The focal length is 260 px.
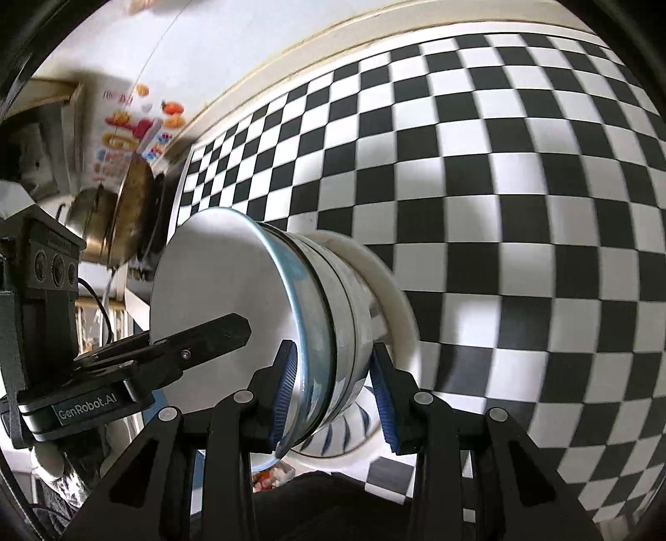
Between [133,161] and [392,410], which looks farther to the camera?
[133,161]

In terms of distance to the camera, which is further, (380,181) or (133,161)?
(133,161)

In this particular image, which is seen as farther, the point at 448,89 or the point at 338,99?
the point at 338,99

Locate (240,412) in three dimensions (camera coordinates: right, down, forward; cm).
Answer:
(-3.0, 4.2, 7.0)

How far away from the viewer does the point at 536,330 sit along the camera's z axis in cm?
13.3

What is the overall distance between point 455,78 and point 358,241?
202 mm

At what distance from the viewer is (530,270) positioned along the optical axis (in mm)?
140

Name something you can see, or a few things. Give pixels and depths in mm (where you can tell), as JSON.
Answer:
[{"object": "colourful box", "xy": [125, 124]}, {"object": "plate", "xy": [396, 317], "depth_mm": 161}]

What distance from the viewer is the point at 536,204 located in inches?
5.44

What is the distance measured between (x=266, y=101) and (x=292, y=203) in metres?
0.24

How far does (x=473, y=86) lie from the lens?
16.3 cm

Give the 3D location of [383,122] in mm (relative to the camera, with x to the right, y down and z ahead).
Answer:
(51, -161, 218)

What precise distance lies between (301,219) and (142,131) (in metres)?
0.61

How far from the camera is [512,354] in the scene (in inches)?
5.57

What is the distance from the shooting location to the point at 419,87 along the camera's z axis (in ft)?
0.64

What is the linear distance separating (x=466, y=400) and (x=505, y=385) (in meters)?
0.03

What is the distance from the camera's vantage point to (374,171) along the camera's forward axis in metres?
0.22

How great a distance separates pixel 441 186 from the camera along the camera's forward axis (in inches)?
7.22
